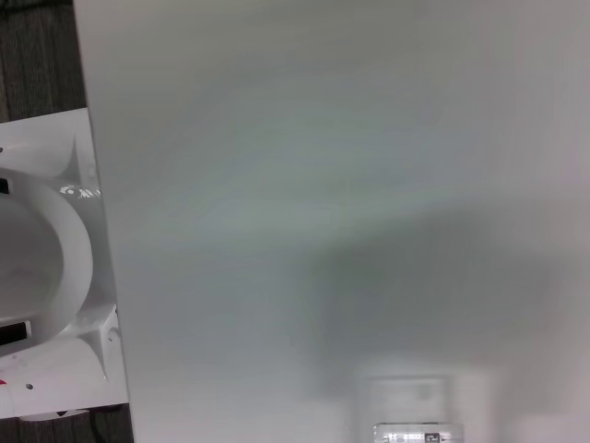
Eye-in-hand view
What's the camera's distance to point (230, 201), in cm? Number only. 21.8
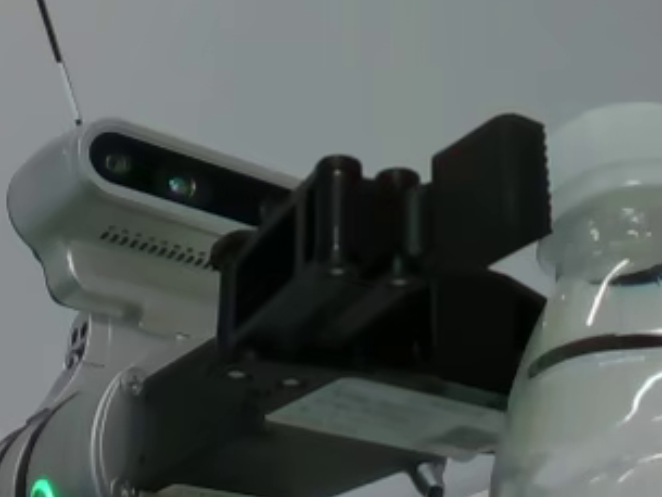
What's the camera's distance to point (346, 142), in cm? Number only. 83.4
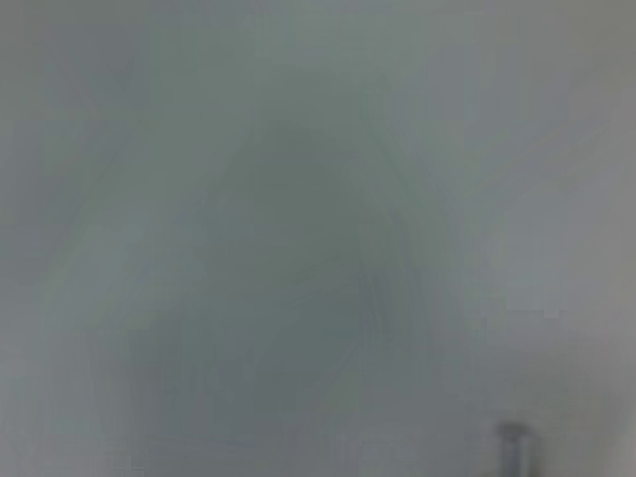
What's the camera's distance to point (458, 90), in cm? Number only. 18.1
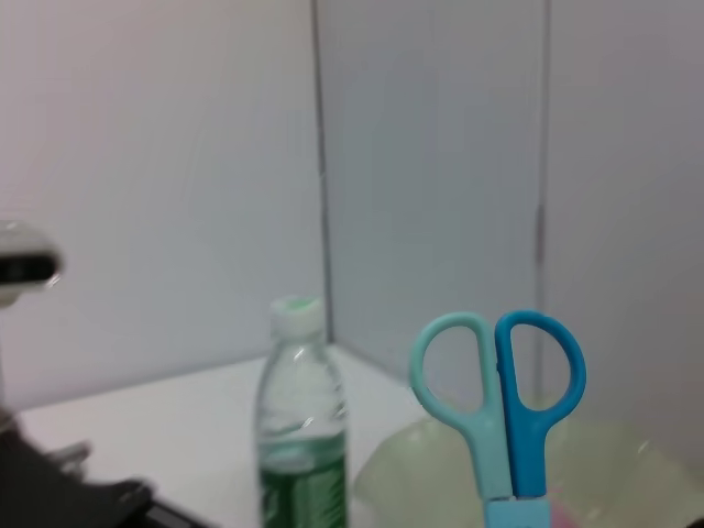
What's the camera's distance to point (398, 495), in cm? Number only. 46.5
